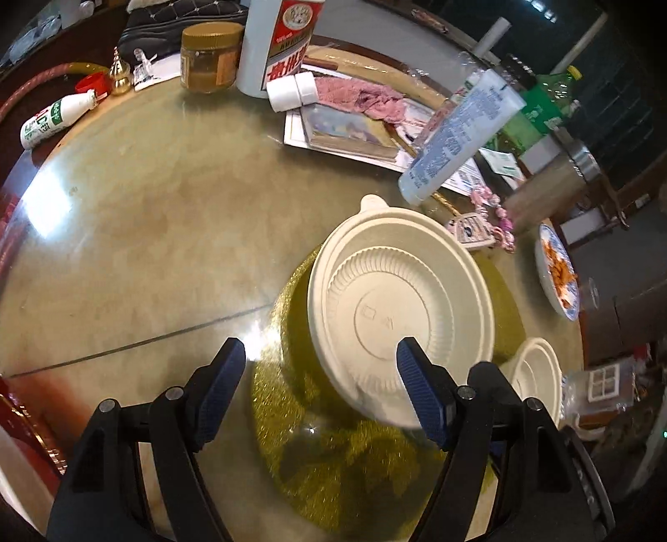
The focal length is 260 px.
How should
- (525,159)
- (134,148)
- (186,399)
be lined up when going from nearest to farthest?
(186,399) < (134,148) < (525,159)

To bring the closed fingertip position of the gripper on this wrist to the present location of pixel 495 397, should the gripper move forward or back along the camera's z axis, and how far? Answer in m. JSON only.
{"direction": "back", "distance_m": 0.040}

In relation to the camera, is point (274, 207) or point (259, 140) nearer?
point (274, 207)

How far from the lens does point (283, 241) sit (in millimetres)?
219

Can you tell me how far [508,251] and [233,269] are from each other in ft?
1.088

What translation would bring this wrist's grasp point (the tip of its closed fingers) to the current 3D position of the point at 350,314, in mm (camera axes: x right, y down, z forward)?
(21, -5, 53)

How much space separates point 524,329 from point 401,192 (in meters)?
0.262

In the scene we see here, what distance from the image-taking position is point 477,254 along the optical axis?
0.262 m

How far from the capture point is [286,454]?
142 mm

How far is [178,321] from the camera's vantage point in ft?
0.559

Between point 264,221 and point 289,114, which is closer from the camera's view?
point 264,221

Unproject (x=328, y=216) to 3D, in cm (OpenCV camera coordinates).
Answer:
(0.7, -5.4, 24.1)

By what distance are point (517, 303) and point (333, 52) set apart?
1.988ft

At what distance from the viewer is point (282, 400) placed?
0.156 metres

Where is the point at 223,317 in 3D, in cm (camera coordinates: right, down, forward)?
(-7.4, 3.4, 18.2)

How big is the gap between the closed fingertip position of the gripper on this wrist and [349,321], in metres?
0.056

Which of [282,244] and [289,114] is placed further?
[289,114]

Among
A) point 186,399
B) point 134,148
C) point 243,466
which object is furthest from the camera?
point 134,148

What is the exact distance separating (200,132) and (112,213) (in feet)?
0.428

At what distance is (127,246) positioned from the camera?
0.173 metres

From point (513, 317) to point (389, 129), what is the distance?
28.6 centimetres

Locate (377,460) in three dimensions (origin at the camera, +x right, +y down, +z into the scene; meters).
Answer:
(0.043, 0.144, 0.156)

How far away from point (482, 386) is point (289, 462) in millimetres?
132

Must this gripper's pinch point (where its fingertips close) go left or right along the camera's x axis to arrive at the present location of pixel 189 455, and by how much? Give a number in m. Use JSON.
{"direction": "left", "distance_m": 0.035}

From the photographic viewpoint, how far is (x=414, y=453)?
0.165 meters

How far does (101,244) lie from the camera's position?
0.540 feet

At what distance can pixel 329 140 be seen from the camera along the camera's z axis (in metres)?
0.233
